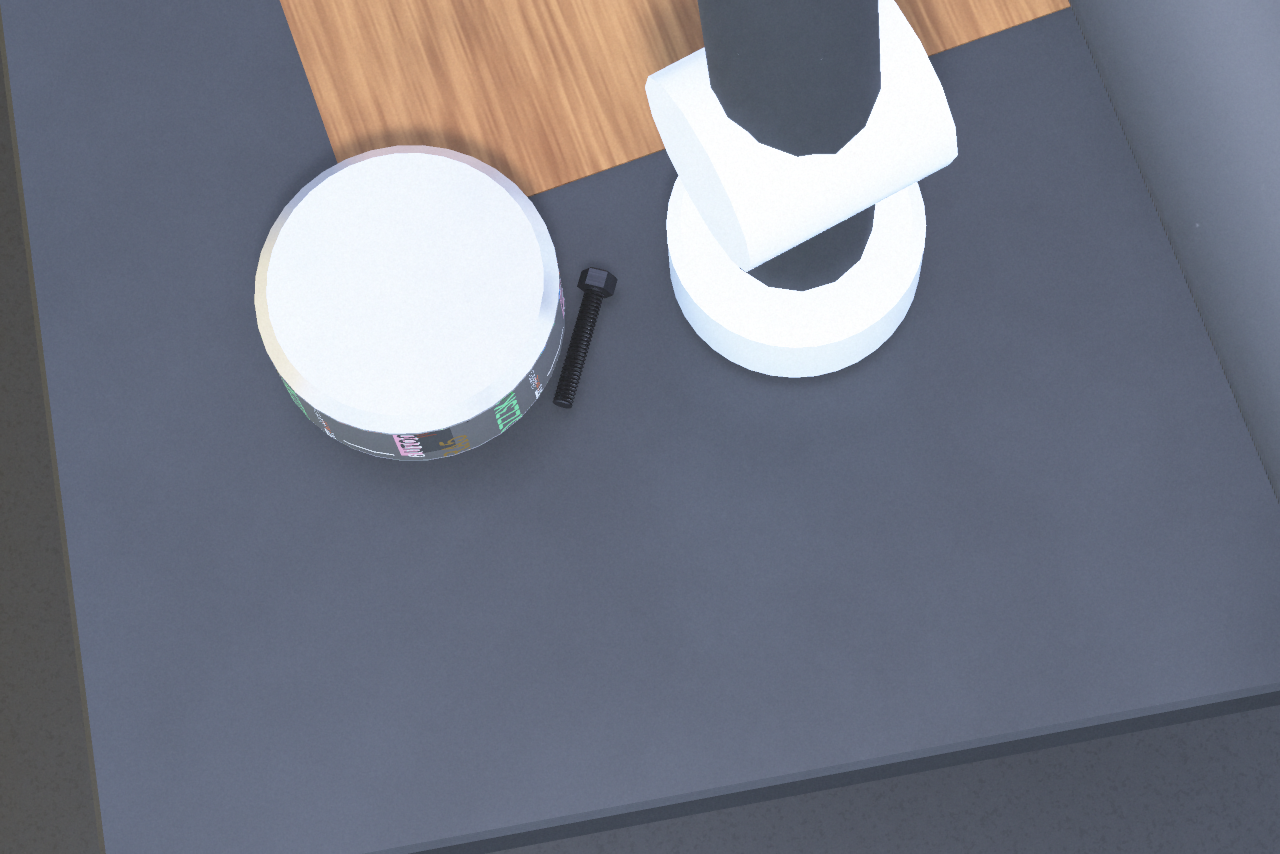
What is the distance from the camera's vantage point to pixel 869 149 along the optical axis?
2.226 ft

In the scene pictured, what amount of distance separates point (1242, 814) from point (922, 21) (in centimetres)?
72.2

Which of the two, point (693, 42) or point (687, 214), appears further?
point (693, 42)

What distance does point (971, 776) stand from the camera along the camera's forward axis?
1436 mm

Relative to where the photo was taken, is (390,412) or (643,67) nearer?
(390,412)

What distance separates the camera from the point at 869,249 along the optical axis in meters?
0.762

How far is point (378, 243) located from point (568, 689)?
0.134 meters

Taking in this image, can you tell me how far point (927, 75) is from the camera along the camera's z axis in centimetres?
67.6

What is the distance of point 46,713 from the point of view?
146.4cm

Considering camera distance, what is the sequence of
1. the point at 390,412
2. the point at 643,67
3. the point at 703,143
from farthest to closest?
1. the point at 643,67
2. the point at 390,412
3. the point at 703,143

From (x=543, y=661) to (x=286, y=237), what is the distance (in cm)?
13.8

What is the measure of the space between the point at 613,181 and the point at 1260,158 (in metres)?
0.439

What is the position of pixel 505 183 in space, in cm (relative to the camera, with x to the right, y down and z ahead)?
(-3.8, -6.8, 77.3)

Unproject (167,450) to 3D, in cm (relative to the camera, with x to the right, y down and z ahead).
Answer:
(-13.5, 0.7, 79.0)

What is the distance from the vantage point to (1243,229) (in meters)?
0.388

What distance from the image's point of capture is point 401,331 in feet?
2.493

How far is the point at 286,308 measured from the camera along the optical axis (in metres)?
0.763
